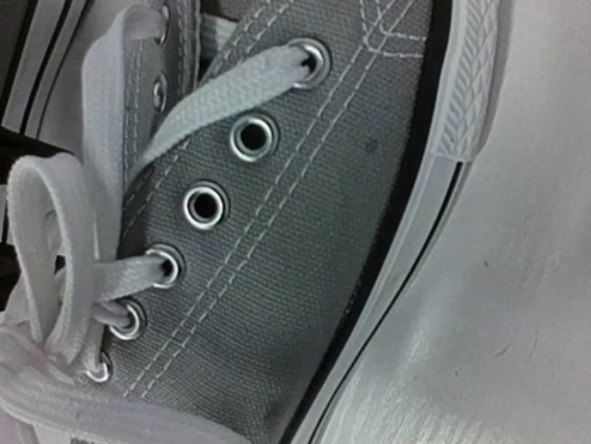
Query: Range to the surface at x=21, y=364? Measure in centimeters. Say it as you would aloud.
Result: nine centimetres
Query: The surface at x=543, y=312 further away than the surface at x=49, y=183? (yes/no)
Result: yes
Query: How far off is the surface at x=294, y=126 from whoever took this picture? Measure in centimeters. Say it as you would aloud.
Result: nine centimetres
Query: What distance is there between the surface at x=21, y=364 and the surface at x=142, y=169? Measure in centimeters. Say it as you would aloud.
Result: five centimetres
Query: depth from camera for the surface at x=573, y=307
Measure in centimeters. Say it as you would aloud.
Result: ten centimetres
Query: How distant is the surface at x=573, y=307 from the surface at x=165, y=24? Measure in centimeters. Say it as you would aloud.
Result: eleven centimetres
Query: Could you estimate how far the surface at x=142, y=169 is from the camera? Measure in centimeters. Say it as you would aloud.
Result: nine centimetres
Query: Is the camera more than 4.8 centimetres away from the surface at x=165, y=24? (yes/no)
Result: yes
